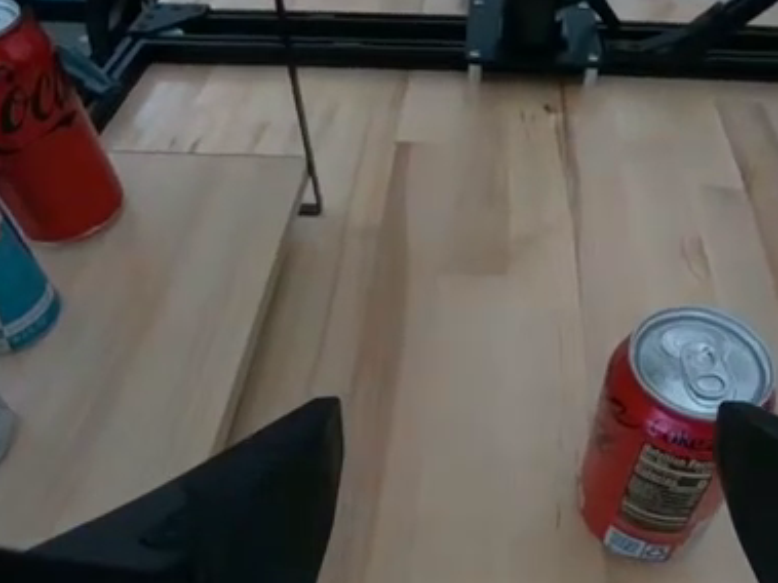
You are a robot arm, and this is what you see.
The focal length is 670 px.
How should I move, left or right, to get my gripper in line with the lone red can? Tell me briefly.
right
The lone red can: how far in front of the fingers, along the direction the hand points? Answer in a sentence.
That'd be 115 millimetres.
